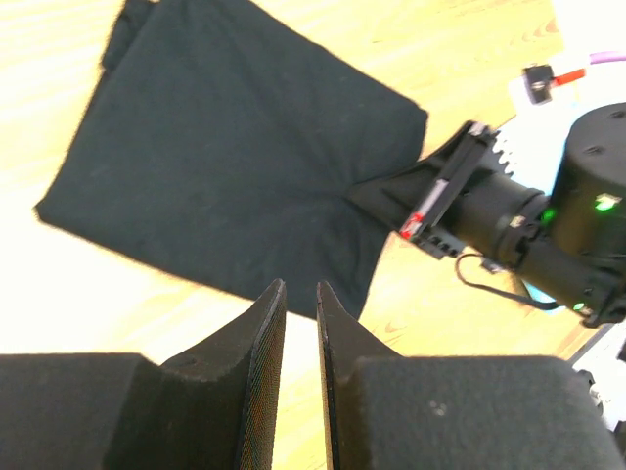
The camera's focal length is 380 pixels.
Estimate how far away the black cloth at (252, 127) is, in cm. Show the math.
Actual span: about 24.1 cm
Opposite edges: (190, 278), (292, 31)
Apparent span = sqrt((292 - 190)^2 + (278 - 31)^2) = 267 px
Depth = focal length * actual span / apparent span = 380 * 24.1 / 267 = 34.3 cm
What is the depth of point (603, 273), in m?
0.207
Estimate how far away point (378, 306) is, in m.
0.384
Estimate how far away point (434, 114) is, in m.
0.419
